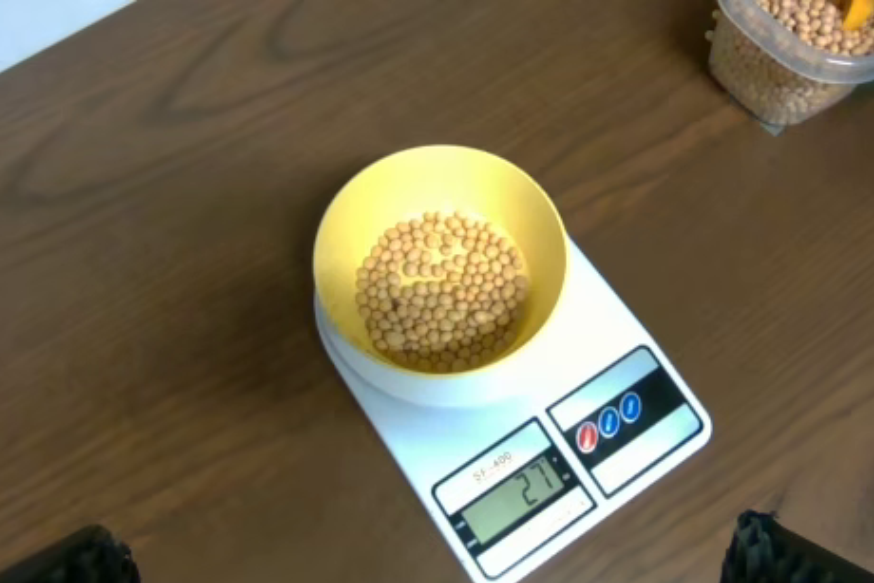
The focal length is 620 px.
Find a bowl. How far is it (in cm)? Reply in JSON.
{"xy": [439, 177], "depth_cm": 32.2}
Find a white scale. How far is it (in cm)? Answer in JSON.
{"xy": [525, 466], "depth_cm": 32.0}
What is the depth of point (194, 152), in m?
0.413
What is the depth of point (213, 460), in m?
0.344
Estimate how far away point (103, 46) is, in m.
0.446
